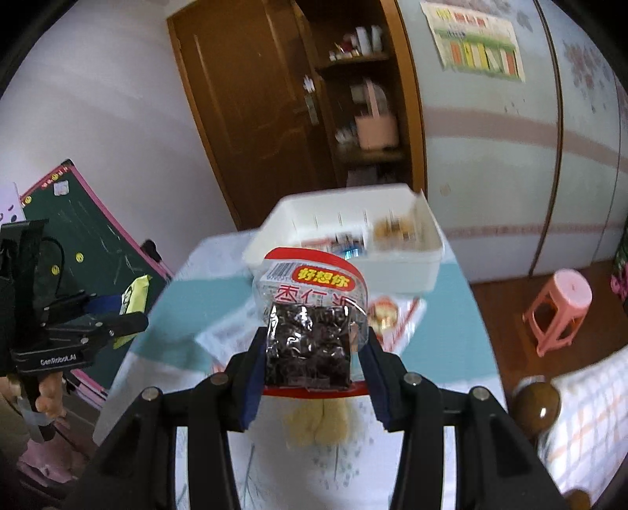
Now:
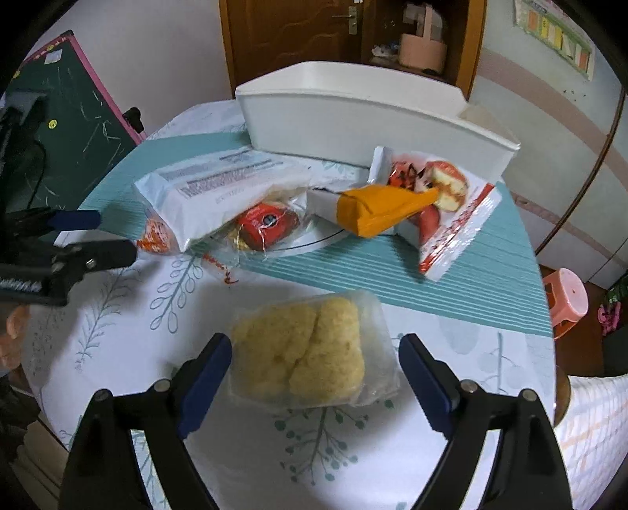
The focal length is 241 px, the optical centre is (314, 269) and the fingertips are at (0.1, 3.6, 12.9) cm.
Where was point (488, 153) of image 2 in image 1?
[419, 270]
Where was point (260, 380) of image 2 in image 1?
[301, 439]
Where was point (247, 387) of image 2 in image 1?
[295, 443]
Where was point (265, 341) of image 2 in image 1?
[300, 421]
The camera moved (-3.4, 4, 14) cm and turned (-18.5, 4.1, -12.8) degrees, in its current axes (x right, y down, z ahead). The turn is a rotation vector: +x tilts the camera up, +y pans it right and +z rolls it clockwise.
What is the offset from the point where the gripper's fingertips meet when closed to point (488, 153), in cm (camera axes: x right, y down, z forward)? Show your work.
Same point in image 1: (419, 270)
Lens distortion: too large to triangulate
Depth ~ 16.3 cm
Right of the camera ~ 16.5 cm
Down from the camera ~ -11.1 cm
From the fingertips = (right, down, depth) - fingertips = (16.5, -11.1, 16.3) - (0.1, 3.6, 12.9) = (16.4, -14.7, 3.4) cm
Is that point where the fingertips would close? no
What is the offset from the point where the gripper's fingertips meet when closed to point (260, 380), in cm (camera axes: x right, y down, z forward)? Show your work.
Same point in image 1: (301, 439)
Lens distortion: too large to triangulate
Depth ~ 11.0 cm
Right of the camera ~ -2.7 cm
Down from the camera ~ 5.6 cm
From the fingertips = (right, down, depth) - fingertips = (-2.7, 5.6, 11.0) - (0.1, 3.6, 12.9) = (-2.8, 2.0, -1.9) cm
Is that point where the fingertips would close? maybe
